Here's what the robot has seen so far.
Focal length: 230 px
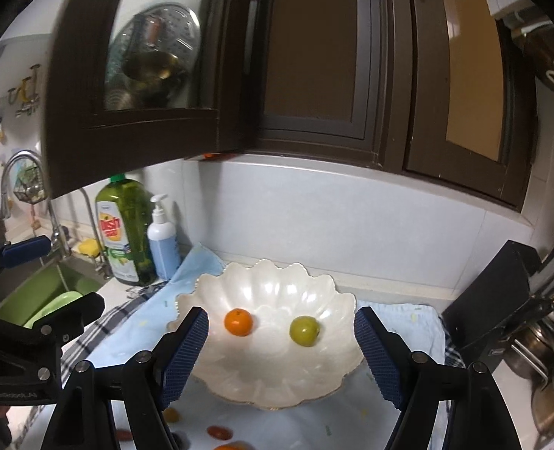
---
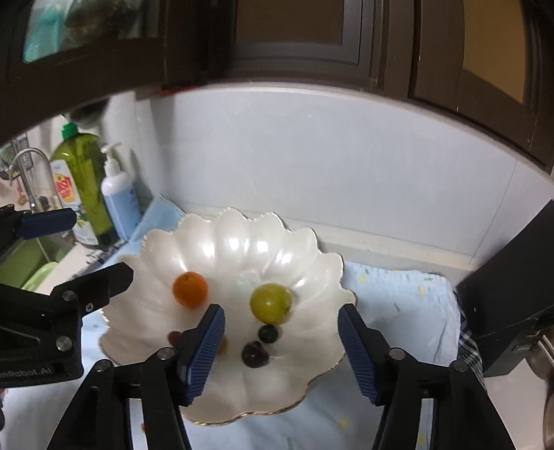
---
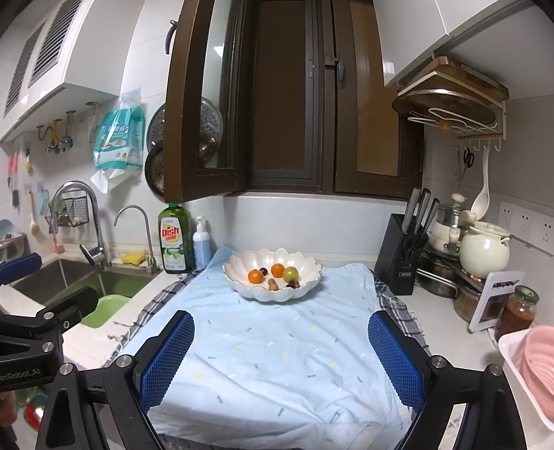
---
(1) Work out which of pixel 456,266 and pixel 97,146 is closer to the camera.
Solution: pixel 456,266
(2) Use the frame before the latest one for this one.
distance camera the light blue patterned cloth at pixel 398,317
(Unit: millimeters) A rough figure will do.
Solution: 257
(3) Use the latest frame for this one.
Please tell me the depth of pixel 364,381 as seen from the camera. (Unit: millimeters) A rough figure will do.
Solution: 314
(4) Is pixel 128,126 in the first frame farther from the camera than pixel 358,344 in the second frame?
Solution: Yes
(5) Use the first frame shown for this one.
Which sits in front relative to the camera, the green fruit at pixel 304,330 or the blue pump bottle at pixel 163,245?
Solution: green fruit
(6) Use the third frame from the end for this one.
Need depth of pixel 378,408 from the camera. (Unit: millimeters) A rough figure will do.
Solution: 221
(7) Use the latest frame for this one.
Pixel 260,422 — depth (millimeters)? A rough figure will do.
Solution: 244
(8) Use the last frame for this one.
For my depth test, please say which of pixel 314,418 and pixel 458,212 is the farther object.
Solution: pixel 458,212
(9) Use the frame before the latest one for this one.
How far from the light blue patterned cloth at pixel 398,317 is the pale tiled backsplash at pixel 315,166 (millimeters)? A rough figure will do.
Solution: 227
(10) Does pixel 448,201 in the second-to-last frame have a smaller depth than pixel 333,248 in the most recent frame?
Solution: Yes
